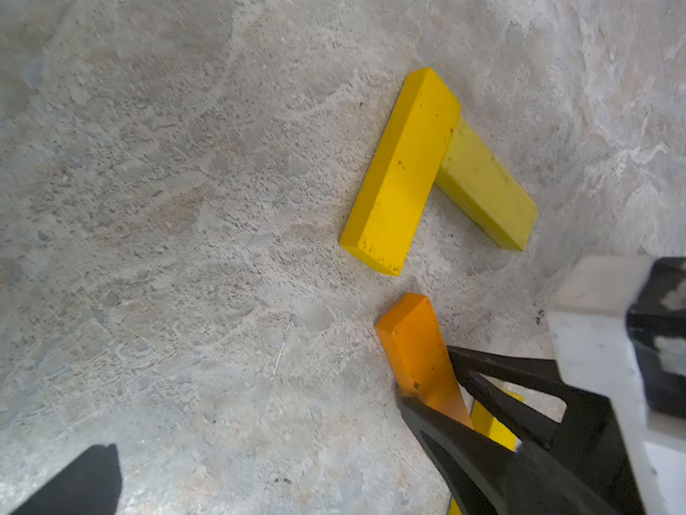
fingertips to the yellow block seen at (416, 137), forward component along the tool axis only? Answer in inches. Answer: I'd say 4.7 in.
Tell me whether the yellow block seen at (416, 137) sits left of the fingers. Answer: No
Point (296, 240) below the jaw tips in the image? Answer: No.
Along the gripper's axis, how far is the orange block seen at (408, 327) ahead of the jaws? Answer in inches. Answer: Looks like 3.5 in.
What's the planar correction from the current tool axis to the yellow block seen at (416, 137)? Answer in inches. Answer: The in-plane displacement from the gripper axis to the yellow block seen at (416, 137) amounts to 1.9 in right and 1.5 in up.
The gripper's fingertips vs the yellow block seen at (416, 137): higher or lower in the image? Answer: In the image, the gripper's fingertips appear lower than the yellow block seen at (416, 137).
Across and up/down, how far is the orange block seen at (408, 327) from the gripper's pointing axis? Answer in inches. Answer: In gripper coordinates, pointing the fingers straight at the orange block seen at (408, 327) calls for a shift of 1.8 in right and 1.6 in down.
